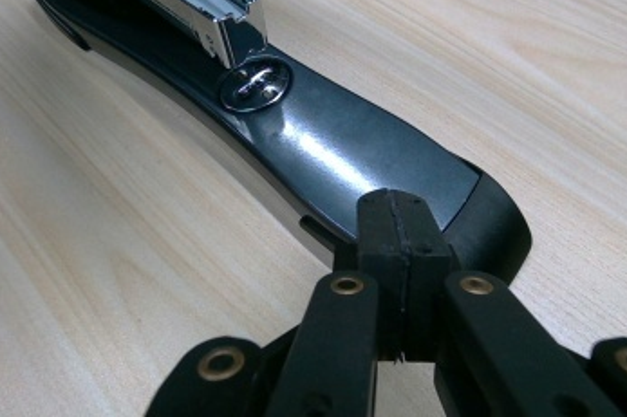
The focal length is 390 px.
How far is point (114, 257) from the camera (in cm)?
12.5
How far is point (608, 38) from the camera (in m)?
0.181
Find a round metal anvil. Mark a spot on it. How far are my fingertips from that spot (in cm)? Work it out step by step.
Where the fingertips would meet: pixel (384, 223), depth ≈ 11.2 cm
Round metal anvil: pixel (255, 82), depth ≈ 14.0 cm
Forward = object depth − fingertip depth = 14.0 − 11.2 = 2.8 cm
Right of the fingertips ≈ -4.4 cm
Down from the fingertips ≈ -4.9 cm
Straight-line distance = √(forward² + right² + down²) = √(2.8² + (-4.4)² + (-4.9)²) = 7.2 cm
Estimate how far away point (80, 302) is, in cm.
11.8
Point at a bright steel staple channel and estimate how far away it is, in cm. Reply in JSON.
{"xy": [215, 15], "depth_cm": 11.5}
